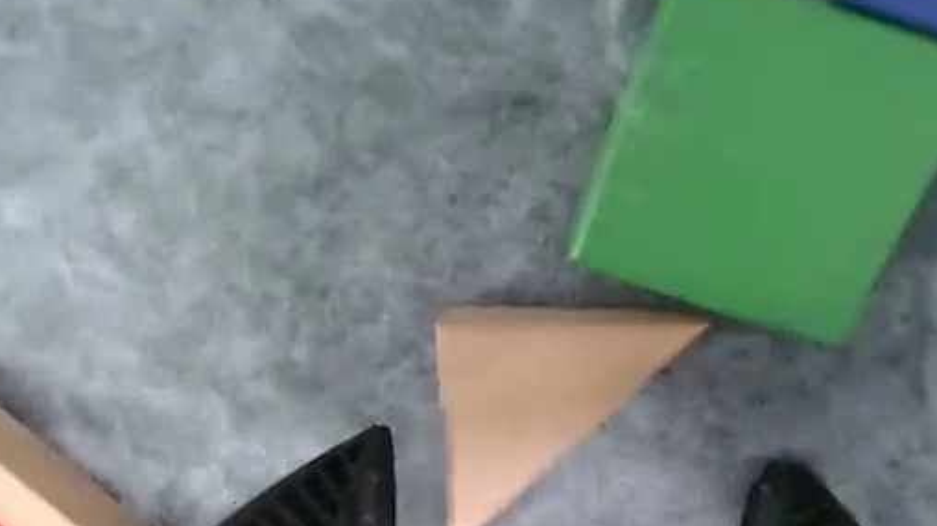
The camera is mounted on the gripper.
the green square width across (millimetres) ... 35
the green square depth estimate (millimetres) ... 94
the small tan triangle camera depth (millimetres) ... 109
